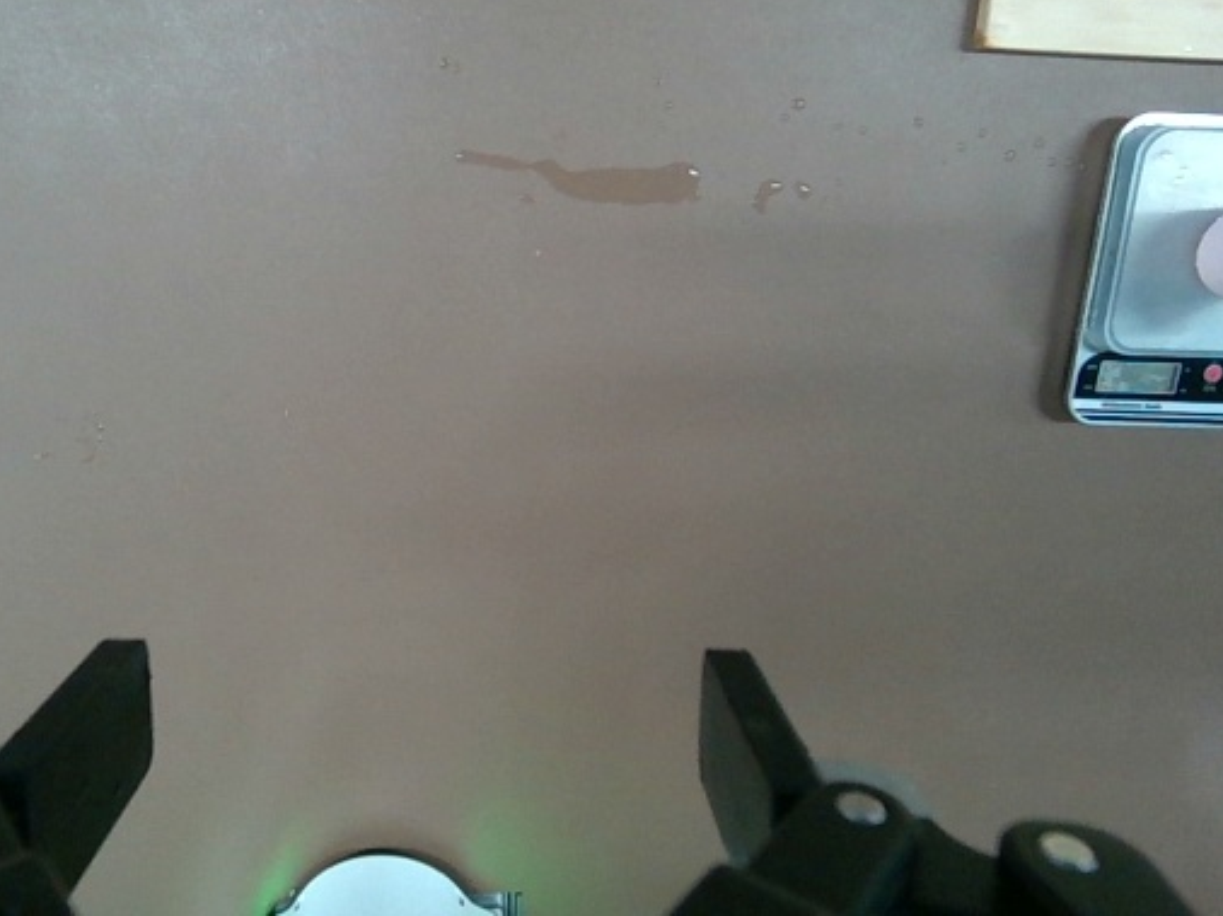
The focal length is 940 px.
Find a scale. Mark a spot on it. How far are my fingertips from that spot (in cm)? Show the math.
Where the fingertips would meet: pixel (427, 700), depth ≈ 16.4 cm
Scale: pixel (1163, 346), depth ≈ 59.7 cm
Forward = object depth - fingertip depth = 59.7 - 16.4 = 43.3 cm
Right of the fingertips ≈ 44.7 cm
Down from the fingertips ≈ -6.2 cm
Straight-line distance = √(forward² + right² + down²) = √(43.3² + 44.7² + (-6.2)²) = 62.5 cm
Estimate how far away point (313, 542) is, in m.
0.655
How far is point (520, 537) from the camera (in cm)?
65.9
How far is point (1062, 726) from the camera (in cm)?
70.4
